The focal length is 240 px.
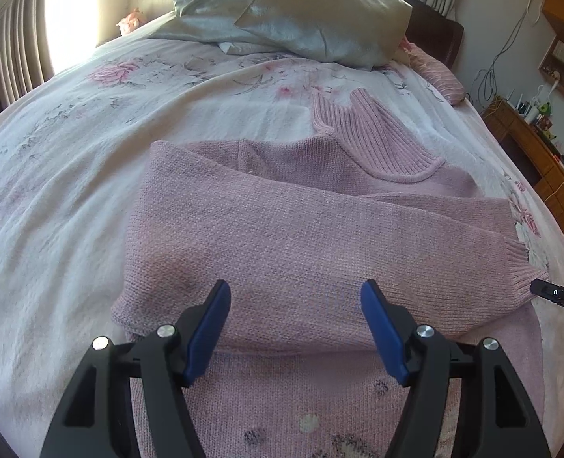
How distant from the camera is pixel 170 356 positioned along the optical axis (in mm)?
66

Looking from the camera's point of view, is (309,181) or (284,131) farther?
(284,131)

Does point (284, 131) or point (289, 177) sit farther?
point (284, 131)

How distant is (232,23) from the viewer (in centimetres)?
41.7

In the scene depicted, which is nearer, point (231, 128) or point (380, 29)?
point (231, 128)

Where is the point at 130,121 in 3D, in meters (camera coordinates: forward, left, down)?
(0.207, 0.167, -0.115)

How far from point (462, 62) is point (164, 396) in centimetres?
228.2

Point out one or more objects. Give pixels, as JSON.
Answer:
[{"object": "pillows", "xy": [295, 13]}]

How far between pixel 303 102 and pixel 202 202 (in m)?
0.24

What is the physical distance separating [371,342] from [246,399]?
0.08 m

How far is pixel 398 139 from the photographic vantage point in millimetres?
274

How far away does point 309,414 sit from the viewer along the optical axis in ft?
0.36

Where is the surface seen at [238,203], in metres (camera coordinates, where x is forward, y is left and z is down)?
(0.170, 0.031, -0.018)

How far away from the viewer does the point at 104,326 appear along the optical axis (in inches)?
4.40

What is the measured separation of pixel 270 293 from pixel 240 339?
0.03 meters

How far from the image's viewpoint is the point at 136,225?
0.14 meters

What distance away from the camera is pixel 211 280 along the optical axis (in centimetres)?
12.9

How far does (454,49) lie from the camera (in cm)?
100.8
